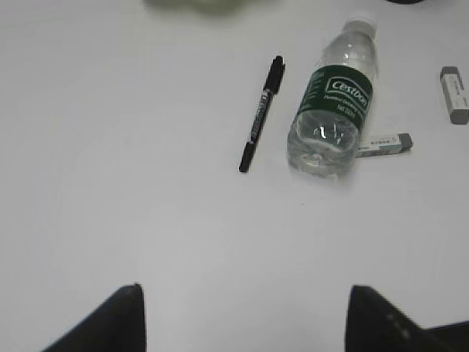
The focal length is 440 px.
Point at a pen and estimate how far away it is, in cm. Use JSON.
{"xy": [271, 89], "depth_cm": 42.9}
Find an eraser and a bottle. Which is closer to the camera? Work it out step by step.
Eraser: pixel (452, 84), depth ≈ 43.1 cm
Bottle: pixel (327, 127), depth ≈ 35.3 cm
Comparison: 35.3 < 43.1
Closer: bottle
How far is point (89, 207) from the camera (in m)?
0.373
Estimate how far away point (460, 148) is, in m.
0.407
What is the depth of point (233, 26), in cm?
48.1
